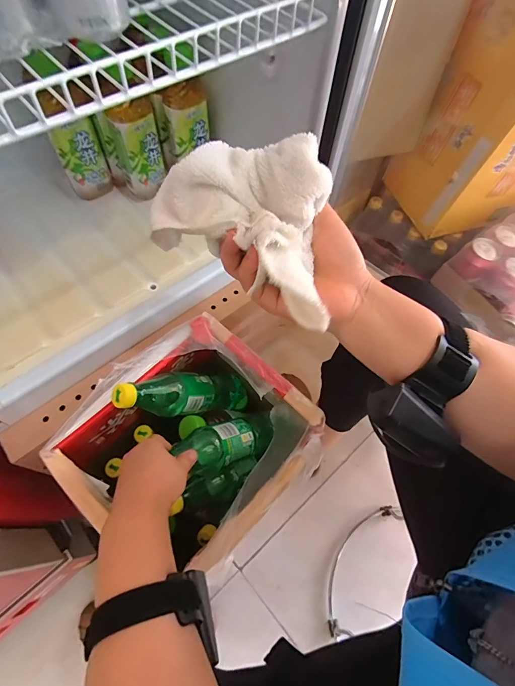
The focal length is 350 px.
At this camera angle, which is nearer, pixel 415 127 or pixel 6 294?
pixel 6 294

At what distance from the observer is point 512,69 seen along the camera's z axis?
50.7cm

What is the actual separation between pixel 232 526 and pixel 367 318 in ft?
0.899

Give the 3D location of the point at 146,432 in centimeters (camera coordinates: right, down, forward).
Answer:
(-17.4, 14.1, 55.5)

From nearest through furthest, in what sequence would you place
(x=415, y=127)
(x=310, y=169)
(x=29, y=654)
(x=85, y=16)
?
(x=310, y=169)
(x=85, y=16)
(x=29, y=654)
(x=415, y=127)

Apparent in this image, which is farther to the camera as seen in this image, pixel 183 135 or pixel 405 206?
pixel 405 206

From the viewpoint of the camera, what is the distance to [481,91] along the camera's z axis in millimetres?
588

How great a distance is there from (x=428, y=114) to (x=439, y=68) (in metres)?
0.090

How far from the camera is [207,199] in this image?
256 millimetres

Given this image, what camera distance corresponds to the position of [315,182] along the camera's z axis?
0.241 meters

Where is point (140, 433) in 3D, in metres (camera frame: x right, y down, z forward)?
(-0.183, 0.143, 0.553)

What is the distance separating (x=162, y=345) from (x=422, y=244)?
649 millimetres

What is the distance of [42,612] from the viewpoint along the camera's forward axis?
67.5 centimetres

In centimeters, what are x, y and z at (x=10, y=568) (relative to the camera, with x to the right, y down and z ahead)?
(-26.1, 23.9, 37.2)

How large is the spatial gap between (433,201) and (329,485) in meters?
0.647

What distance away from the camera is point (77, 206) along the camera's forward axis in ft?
2.086

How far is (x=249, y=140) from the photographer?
26.42 inches

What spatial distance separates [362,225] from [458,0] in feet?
1.351

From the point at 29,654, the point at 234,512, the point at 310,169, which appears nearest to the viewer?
the point at 310,169

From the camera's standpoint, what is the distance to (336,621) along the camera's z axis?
2.174 ft

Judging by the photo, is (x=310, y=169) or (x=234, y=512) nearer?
(x=310, y=169)

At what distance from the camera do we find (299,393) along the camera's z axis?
45.7cm

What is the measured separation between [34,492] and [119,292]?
336 mm
